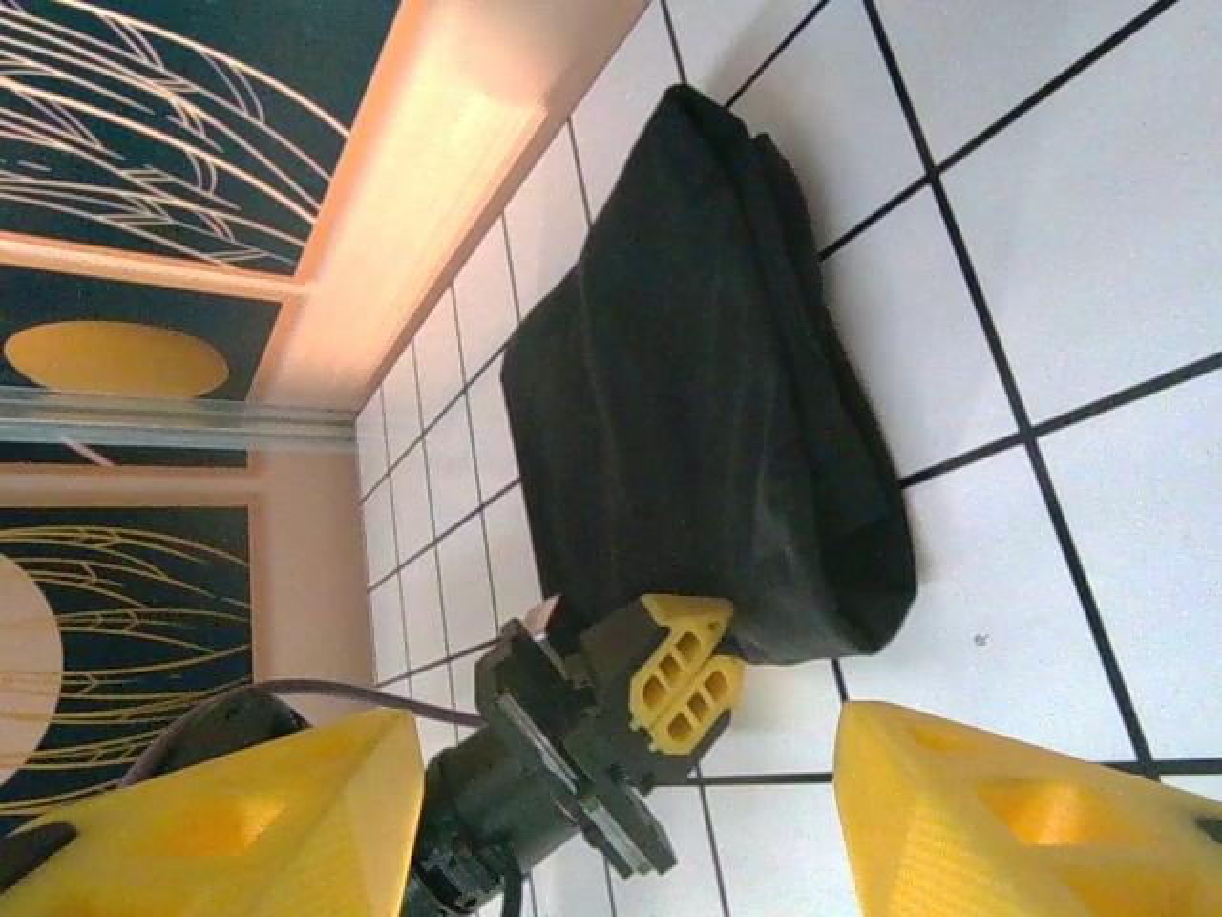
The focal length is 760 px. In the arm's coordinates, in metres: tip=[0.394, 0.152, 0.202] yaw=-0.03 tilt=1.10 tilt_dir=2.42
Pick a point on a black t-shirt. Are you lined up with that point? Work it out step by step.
Black t-shirt: at (697, 402)
Where the gripper would land, going straight down: right of the image
Error right in the image ≈ -0.150 m
Error up in the image ≈ 0.089 m
Image right, in the arm's axes = (cos(yaw), sin(yaw)) = (cos(-0.03), sin(-0.03)) = (1.000, -0.030)
Image up, in the arm's axes = (-sin(yaw), cos(yaw)) = (0.030, 1.000)
Move = error right · image right + error up · image up = -0.150 · (1.000, -0.030) + 0.089 · (0.030, 1.000) = (-0.147, 0.093) m
Goal = tip + move = (0.394, 0.152) + (-0.147, 0.093) = (0.247, 0.245) m
Length of the move = √((-0.147)² + 0.093²) = 0.174 m
Lined up (within 0.02 m)? 0.174 ≥ 0.02, so no
